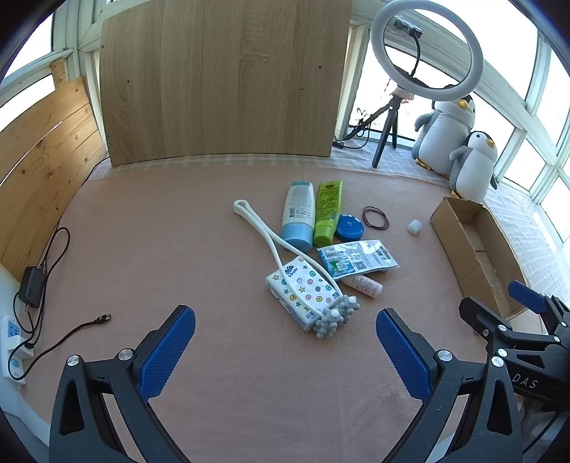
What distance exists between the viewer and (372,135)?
60.1 centimetres

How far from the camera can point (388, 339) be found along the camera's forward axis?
0.091 m

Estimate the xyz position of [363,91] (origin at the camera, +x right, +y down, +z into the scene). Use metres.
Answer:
(0.206, -0.397, 0.453)

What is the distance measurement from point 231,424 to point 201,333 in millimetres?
112

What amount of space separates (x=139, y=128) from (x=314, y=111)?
39.9 cm

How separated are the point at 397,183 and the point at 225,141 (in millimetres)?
417

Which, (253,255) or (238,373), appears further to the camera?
(253,255)

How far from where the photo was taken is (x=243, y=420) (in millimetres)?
172

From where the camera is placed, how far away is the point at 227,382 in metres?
0.198

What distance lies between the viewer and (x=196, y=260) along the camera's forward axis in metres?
0.289

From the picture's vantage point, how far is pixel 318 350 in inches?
9.07

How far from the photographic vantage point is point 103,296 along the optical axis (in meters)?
0.231

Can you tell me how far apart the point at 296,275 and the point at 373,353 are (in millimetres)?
138

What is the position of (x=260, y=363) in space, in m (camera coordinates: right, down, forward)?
(-0.027, 0.134, 0.216)

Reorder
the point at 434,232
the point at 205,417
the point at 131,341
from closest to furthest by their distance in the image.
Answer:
the point at 205,417, the point at 131,341, the point at 434,232

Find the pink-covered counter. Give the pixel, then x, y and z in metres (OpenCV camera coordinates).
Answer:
(178, 249), at (-0.157, 0.011, 0.297)

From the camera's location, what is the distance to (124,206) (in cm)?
34.0
